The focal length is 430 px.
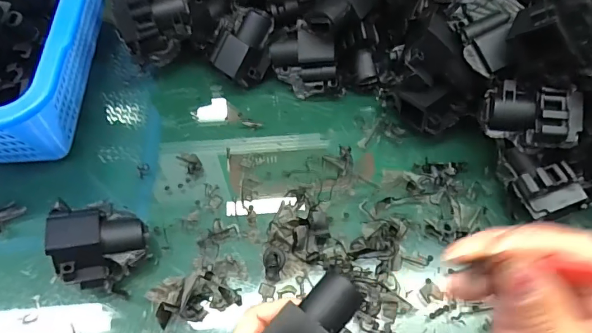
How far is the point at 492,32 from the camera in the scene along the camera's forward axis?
1.189ft

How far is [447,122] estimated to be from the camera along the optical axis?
41.6 cm

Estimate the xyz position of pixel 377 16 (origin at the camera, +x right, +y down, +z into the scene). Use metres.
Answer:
(0.088, -0.163, 0.466)

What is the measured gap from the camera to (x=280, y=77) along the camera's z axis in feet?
1.556

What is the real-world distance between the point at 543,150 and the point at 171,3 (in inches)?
14.58

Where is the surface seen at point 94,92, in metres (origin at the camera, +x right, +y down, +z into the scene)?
(-0.230, -0.085, 0.493)

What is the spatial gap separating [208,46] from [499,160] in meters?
0.324

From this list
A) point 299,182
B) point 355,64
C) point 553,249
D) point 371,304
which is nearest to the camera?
point 553,249

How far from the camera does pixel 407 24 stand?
45.3 cm

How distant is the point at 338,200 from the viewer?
399mm

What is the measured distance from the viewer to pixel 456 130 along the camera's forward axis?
435mm

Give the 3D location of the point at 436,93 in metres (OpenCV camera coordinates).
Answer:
(0.131, -0.068, 0.398)

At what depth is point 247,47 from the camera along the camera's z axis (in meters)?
0.441

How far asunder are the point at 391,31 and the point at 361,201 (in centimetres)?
19.6

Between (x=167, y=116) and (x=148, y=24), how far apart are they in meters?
0.133

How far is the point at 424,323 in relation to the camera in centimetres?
34.5

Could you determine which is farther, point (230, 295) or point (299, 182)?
point (299, 182)

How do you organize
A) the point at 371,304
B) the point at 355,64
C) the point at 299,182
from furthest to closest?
the point at 355,64 → the point at 299,182 → the point at 371,304

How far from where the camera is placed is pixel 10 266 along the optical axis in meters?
0.381

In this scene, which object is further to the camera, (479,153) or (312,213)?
(479,153)

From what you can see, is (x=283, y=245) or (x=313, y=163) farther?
(x=313, y=163)

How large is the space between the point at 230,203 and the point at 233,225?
0.023 m

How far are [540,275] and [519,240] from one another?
0.052 ft
